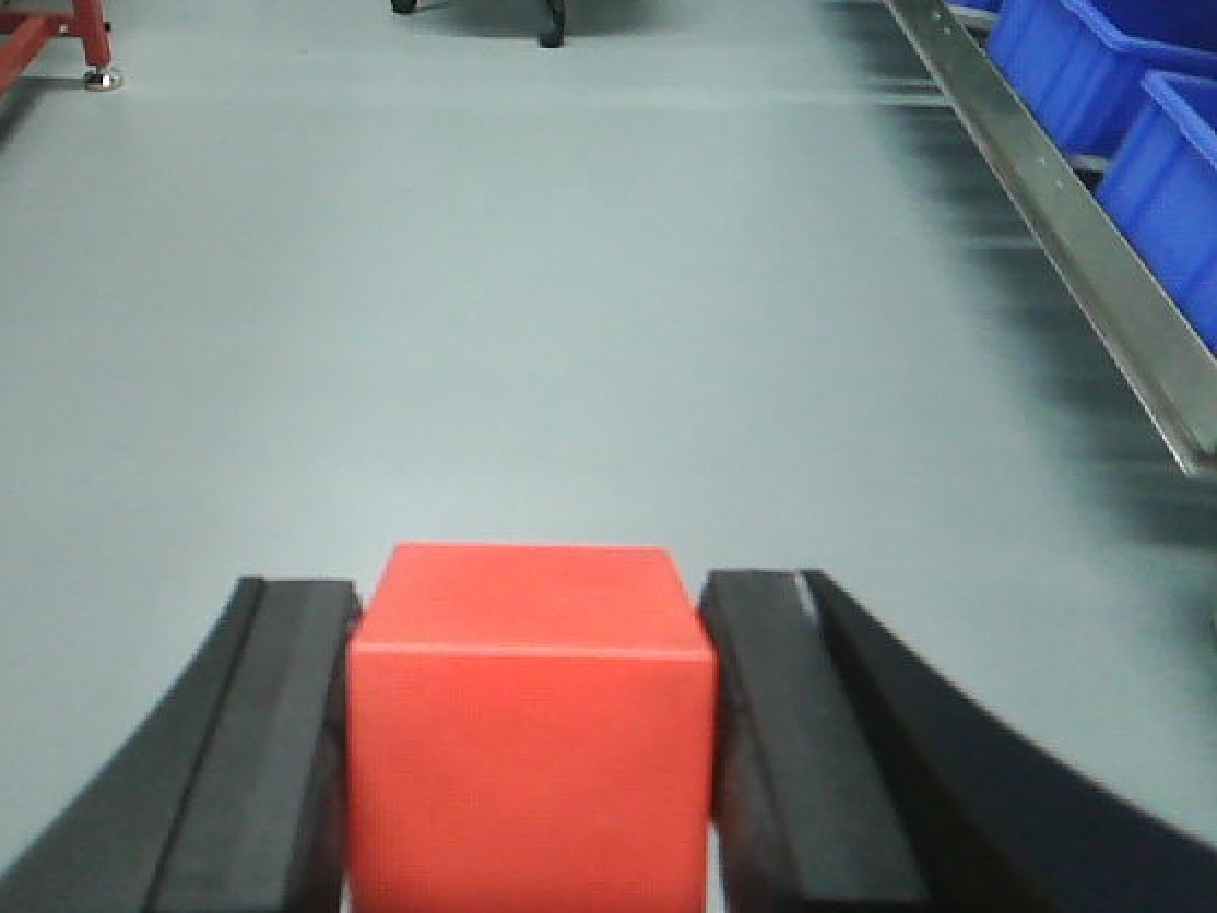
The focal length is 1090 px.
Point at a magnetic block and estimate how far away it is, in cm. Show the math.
Pixel: (529, 728)
Endpoints: (348, 727), (715, 727)
Span in the image = 715 - 348 = 367 px
Actual span: about 3.5 cm
Distance = focal length * actual span / span in the image = 1090 * 3.5 / 367 = 10.4 cm
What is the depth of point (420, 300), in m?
1.78
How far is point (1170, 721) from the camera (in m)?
1.17
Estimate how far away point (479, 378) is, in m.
1.63
